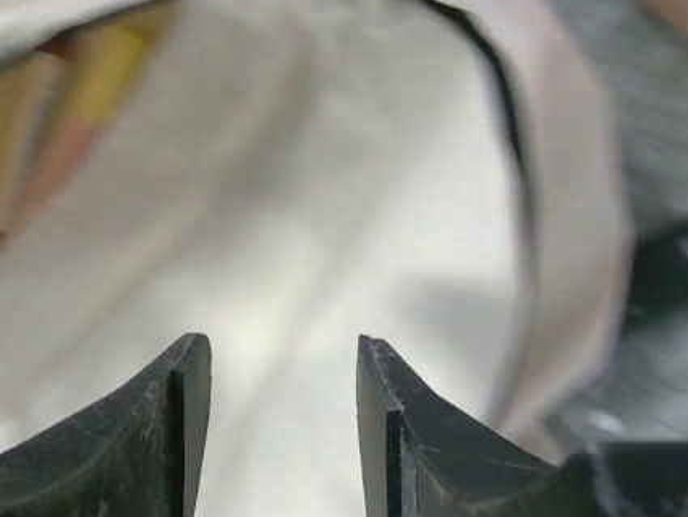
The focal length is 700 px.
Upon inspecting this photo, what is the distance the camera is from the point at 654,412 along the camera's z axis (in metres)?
0.244

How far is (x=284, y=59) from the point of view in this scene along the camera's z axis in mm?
259

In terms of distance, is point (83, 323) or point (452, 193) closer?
point (452, 193)

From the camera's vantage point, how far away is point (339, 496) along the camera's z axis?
0.212 metres

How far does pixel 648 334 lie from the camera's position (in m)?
0.250

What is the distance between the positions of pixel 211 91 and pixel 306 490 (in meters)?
0.146

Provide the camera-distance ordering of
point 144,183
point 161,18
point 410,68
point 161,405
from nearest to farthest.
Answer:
point 161,405
point 410,68
point 161,18
point 144,183

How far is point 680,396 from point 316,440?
0.409 feet

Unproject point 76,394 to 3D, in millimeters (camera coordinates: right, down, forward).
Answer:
(-105, 53, 270)

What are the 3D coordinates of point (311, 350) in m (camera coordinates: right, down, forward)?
(-0.011, 0.030, 0.226)

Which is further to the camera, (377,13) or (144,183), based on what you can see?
(144,183)

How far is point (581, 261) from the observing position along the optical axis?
0.190 metres

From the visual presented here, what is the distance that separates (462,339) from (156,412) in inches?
4.17

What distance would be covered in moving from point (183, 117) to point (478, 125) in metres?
0.122

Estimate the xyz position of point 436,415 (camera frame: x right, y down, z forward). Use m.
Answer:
(0.013, 0.022, 0.099)

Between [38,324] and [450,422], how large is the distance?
0.702 feet

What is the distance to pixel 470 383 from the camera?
191 mm

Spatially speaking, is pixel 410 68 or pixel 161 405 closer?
pixel 161 405

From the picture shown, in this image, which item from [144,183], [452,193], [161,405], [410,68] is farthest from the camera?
[144,183]

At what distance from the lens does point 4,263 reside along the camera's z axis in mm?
255

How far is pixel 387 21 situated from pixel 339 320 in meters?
0.100

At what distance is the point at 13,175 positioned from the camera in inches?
10.44

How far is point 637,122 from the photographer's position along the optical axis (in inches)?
10.48
